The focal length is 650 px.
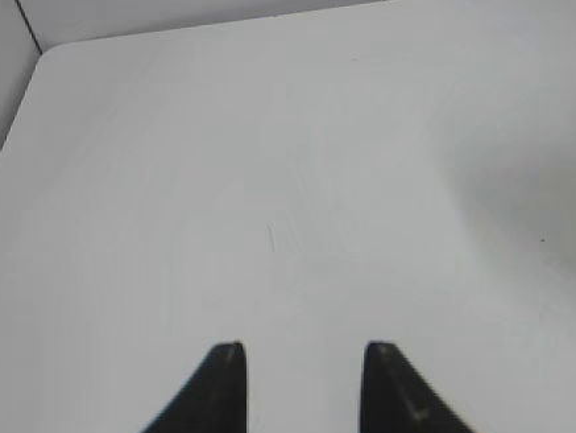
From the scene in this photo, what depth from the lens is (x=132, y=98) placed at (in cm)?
62.5

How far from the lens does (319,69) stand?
2.028 feet

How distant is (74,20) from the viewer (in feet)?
2.326

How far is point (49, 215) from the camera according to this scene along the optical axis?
526 mm

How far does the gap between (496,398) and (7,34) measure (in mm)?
579

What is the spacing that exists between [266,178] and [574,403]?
272 mm

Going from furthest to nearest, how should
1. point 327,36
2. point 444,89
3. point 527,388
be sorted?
point 327,36
point 444,89
point 527,388

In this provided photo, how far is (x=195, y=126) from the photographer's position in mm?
582

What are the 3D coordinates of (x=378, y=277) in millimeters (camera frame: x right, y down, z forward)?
(62, 42, 443)

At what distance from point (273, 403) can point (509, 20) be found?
17.67 inches

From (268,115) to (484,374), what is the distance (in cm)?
29.9

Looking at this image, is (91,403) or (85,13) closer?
(91,403)

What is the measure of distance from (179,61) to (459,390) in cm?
43.5

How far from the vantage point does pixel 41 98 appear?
2.118 ft

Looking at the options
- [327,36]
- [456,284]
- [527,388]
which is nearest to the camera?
[527,388]

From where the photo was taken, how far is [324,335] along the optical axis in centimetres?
41.7

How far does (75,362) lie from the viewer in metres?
0.427

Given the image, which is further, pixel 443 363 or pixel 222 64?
pixel 222 64

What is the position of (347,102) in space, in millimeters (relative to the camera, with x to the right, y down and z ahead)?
(53, -102, 578)

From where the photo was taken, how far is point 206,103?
0.603 metres

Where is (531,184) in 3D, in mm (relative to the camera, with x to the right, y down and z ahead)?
(181, -24, 484)

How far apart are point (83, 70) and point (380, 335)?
43.6cm

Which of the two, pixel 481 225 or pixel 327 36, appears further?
pixel 327 36
